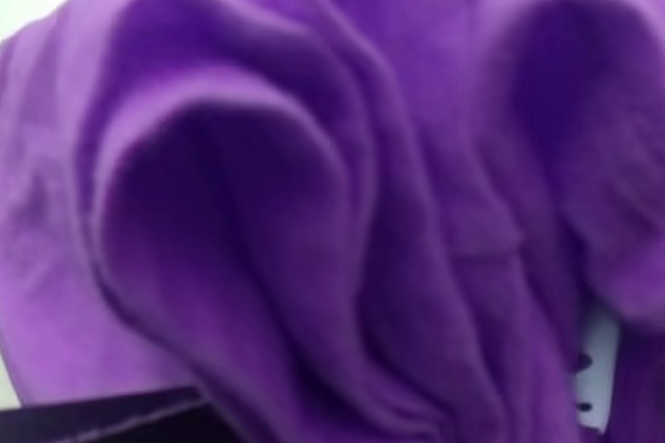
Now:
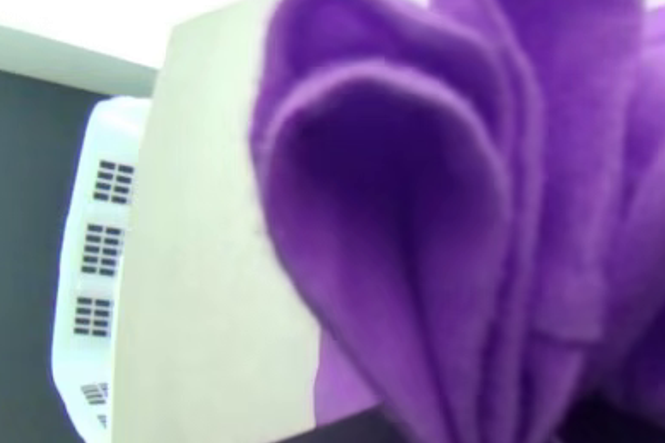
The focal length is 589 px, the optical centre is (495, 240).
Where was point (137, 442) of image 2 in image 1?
out of view
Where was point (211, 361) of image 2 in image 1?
hidden
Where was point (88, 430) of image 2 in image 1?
out of view
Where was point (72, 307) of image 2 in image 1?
out of view
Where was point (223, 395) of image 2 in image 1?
hidden
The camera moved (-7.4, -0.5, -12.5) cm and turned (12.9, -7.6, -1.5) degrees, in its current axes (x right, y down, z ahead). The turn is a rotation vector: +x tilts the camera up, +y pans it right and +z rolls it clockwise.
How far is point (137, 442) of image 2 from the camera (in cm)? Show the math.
Match in image 1: out of view, so can't triangulate
Depth ≈ 60.6 cm
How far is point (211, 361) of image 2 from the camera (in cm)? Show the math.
Match in image 1: hidden, so can't triangulate
Depth ≈ 49.0 cm
